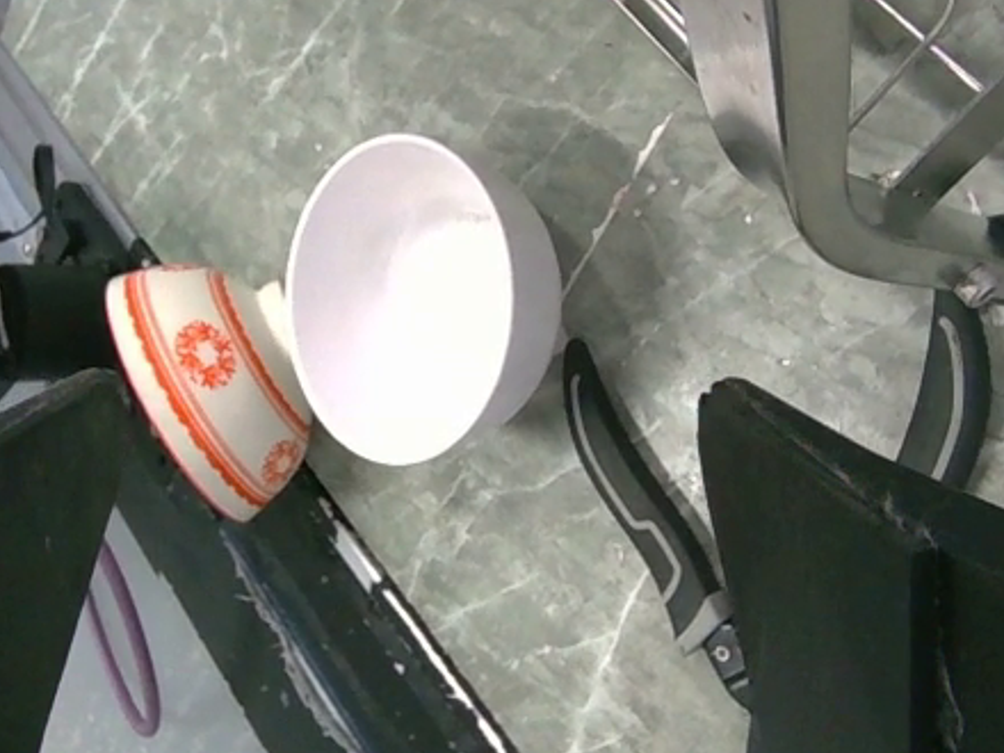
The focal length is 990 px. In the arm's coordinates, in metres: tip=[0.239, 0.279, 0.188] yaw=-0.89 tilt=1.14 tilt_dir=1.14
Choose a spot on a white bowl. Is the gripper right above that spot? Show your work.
White bowl: at (423, 270)
Spot straight below the gripper: (878, 375)
Offset right in the image ≈ -0.167 m
Offset up in the image ≈ 0.037 m
Image right, in the arm's axes = (cos(yaw), sin(yaw)) = (cos(-0.89), sin(-0.89)) = (0.629, -0.777)
Image up, in the arm's axes = (-sin(yaw), cos(yaw)) = (0.777, 0.629)
Move = offset right × image right + offset up × image up = -0.167 × (0.629, -0.777) + 0.037 × (0.777, 0.629) = (-0.076, 0.153) m
Goal = tip + move = (0.239, 0.279) + (-0.076, 0.153) = (0.163, 0.432) m
Length of the move = √((-0.076)² + 0.153²) = 0.171 m
Lined up (within 0.02 m)? 0.171 ≥ 0.02, so no
